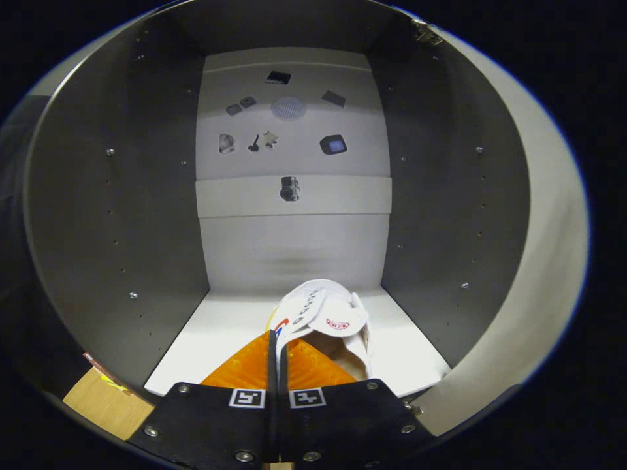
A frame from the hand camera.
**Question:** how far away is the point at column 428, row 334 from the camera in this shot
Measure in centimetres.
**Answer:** 22.3 cm.

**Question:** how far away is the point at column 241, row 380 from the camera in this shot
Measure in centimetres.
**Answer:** 7.3 cm.

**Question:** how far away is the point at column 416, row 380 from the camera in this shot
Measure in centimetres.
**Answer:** 15.9 cm.

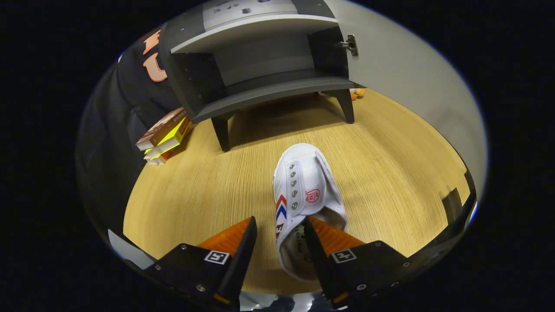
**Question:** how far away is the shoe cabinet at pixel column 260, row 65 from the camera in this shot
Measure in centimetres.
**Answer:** 38.4 cm.

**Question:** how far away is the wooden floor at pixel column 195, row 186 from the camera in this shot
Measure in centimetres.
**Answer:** 27.3 cm.

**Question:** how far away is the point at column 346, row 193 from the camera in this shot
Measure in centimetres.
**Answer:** 20.0 cm.

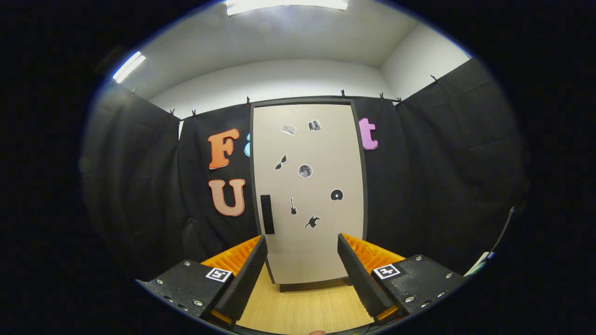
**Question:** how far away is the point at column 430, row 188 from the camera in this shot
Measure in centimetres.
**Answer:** 80.6 cm.

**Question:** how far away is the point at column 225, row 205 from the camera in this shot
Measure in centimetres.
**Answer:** 95.1 cm.

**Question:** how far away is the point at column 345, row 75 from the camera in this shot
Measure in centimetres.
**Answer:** 127.9 cm.

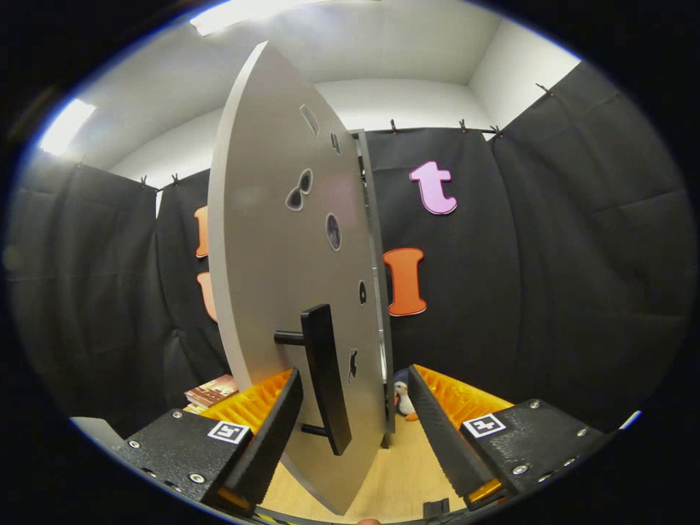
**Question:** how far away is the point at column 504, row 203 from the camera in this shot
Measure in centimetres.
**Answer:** 87.2 cm.

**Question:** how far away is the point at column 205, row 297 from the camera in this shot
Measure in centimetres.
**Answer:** 96.8 cm.

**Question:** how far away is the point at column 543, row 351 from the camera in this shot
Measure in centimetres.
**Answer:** 71.8 cm.

